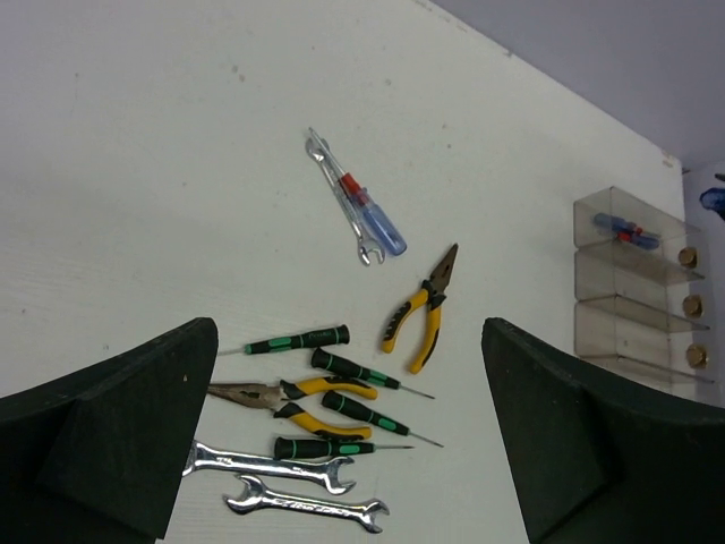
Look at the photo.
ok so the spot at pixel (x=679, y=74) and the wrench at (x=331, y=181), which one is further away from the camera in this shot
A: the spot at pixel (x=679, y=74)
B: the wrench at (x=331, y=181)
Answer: A
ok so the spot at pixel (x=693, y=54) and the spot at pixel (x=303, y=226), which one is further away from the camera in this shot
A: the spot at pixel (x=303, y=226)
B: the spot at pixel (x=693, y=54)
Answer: B
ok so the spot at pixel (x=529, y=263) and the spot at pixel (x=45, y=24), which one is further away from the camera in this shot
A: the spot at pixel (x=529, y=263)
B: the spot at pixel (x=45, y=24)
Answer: A
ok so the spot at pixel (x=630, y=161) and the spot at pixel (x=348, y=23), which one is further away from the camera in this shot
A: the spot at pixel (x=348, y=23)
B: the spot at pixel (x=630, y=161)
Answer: B
